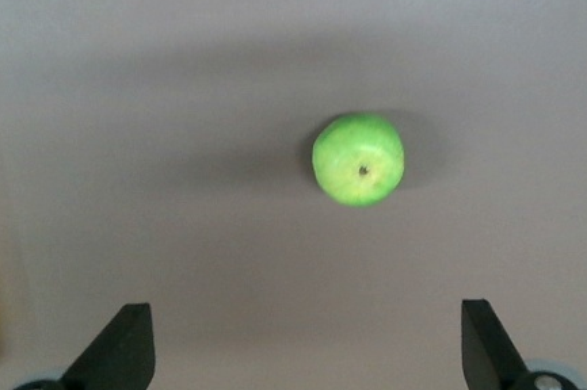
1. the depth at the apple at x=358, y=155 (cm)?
Roughly 41.7 centimeters.
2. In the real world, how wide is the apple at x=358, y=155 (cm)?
Maybe 7.5 centimeters.
